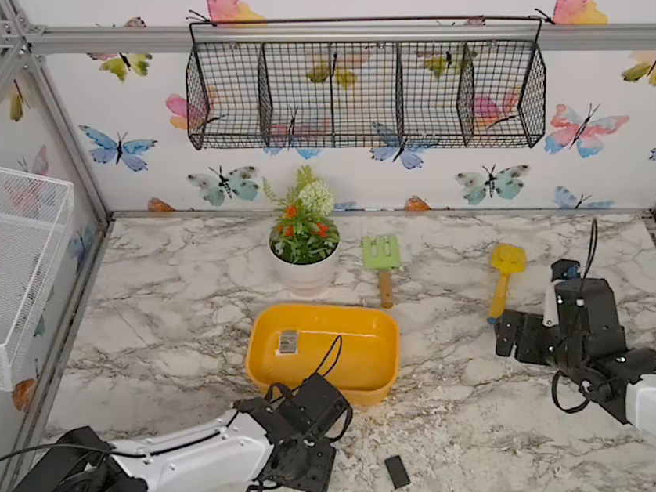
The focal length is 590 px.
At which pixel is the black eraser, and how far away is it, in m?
(394, 464), 0.893 m
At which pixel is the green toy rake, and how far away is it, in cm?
(384, 255), 116.5 cm
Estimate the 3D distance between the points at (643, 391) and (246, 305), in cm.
70.0
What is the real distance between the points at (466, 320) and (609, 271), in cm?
31.2
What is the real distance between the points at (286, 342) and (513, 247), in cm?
49.5
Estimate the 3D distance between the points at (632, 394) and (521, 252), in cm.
59.0
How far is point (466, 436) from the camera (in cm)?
92.8
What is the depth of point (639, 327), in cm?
106.2
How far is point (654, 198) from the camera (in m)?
1.236
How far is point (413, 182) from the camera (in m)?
1.218
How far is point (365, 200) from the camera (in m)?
1.261
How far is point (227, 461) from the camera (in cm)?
56.4
